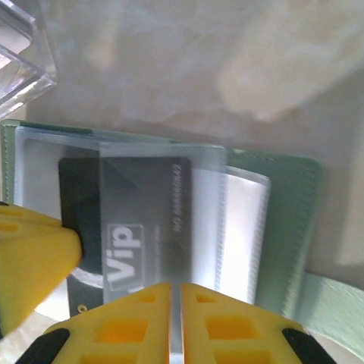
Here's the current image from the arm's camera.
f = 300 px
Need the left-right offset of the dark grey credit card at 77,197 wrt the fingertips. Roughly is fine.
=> 4 cm left
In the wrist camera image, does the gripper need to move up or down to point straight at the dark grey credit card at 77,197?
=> up
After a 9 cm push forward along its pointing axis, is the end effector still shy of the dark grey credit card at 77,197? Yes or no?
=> no
